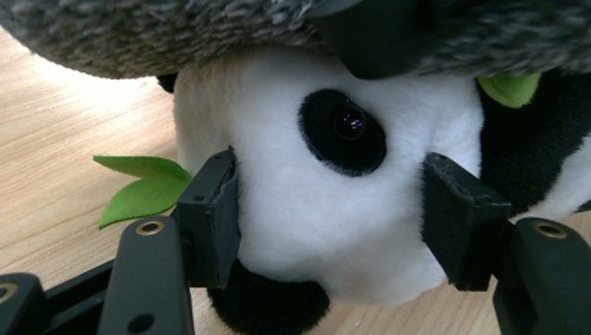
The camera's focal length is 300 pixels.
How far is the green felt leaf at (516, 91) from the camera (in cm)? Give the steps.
Real span: about 1.4 cm
Edge pixels: (486, 93), (535, 90)
Span in the image = sqrt((535 - 486)^2 + (93 - 90)^2) = 49 px
Depth = focal length * real span / span in the image = 300 * 1.4 / 49 = 8.6 cm
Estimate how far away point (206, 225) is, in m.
0.066
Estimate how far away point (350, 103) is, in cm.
7.9
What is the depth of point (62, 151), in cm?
15.6
